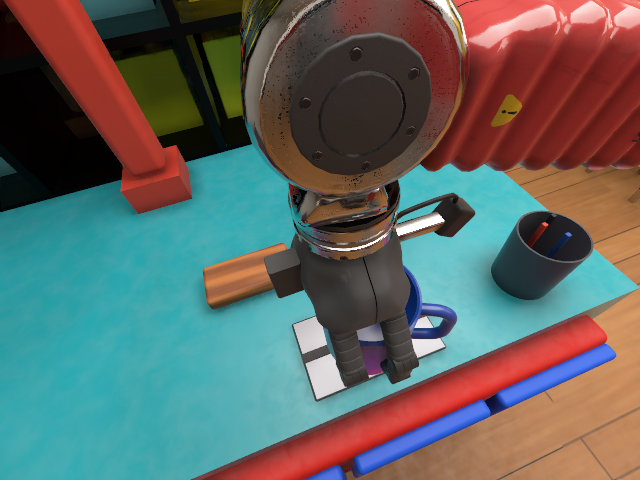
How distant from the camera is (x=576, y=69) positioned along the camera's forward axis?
9.9cm

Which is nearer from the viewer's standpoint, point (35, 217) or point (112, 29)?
point (112, 29)

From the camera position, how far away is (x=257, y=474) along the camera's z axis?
18.62 inches

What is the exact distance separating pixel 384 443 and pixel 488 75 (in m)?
0.555

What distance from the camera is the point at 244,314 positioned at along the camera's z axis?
598mm

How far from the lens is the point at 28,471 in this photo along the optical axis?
0.465 metres

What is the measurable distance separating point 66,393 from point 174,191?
47.1 cm

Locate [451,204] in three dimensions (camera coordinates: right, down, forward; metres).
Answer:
(0.087, -0.024, 0.203)

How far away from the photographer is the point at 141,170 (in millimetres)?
741

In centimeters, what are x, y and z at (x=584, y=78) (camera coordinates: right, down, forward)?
(9.2, -5.6, 10.6)

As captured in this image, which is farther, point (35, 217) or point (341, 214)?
point (35, 217)

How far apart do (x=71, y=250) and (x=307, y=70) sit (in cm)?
89.1

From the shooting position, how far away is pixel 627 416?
115.5 centimetres

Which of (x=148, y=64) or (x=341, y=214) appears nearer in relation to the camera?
(x=341, y=214)

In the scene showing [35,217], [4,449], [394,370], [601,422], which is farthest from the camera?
[601,422]

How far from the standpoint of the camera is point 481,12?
0.099 m

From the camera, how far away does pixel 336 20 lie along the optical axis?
7.3cm

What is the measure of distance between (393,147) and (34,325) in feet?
2.691

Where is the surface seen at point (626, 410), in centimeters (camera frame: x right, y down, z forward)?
(116.9, 65.0, 116.7)

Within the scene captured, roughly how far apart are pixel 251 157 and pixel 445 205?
794 mm

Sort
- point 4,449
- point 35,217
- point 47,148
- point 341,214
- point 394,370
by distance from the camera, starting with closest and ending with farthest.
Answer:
point 341,214
point 394,370
point 4,449
point 35,217
point 47,148

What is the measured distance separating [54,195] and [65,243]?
0.212m

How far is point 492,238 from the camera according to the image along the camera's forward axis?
2.176ft
